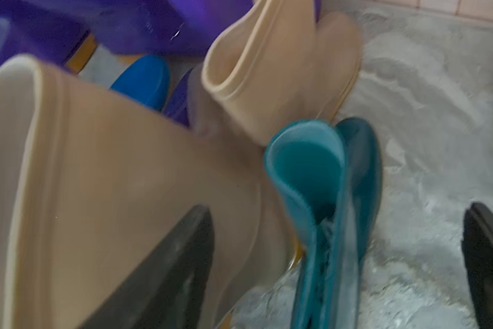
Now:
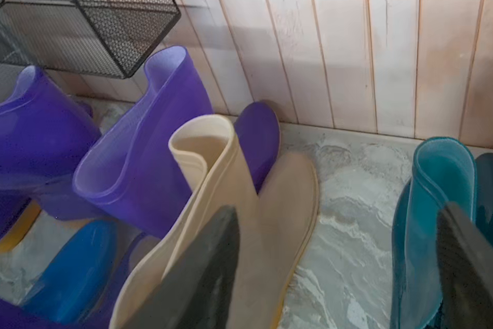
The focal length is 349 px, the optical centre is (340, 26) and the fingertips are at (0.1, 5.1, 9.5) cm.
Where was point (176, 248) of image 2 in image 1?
[254, 32]
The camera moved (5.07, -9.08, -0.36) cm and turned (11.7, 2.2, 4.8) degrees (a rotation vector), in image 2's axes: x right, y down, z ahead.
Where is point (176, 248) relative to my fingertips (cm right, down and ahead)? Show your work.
Same point in image 1: (254, 32)
Lens distortion: small, but non-square pixels can throw off triangulation
Depth by eye ≈ 24.7 cm
Right of the camera ≈ -11.6 cm
Down from the camera ≈ 14.7 cm
From the fingertips = (right, down, depth) − fingertips = (-11.6, 14.7, 24.7) − (0.1, 5.1, 9.5) = (-11.7, 9.6, 15.2) cm
Is that point where the fingertips would close? no
